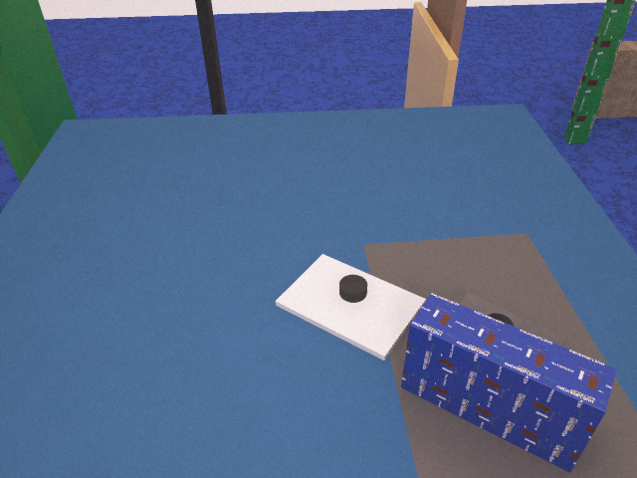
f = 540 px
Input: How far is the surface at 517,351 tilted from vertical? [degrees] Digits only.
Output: 90
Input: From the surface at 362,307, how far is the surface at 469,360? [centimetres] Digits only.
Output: 22.7
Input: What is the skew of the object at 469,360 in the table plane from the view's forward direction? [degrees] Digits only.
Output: 56
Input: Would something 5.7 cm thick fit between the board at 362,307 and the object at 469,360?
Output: no
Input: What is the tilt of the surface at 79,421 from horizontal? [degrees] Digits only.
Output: 0
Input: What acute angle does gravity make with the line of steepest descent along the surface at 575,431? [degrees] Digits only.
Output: 0
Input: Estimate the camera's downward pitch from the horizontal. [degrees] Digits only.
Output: 40
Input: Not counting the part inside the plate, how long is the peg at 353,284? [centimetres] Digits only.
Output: 1.8
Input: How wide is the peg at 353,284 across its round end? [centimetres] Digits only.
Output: 4.3
